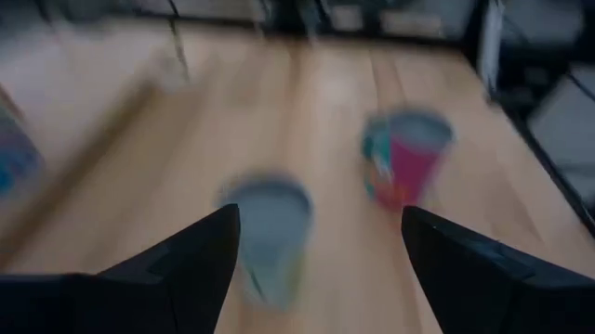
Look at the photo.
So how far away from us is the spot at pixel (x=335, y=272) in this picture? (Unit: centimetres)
26.5 cm
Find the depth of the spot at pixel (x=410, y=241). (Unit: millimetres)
101 mm
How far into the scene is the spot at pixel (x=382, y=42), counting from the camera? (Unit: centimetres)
64.3 cm
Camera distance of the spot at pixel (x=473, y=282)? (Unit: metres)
0.071 m
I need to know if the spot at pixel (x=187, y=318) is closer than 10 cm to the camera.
yes
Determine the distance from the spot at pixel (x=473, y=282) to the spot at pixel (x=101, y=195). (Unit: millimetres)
337 mm
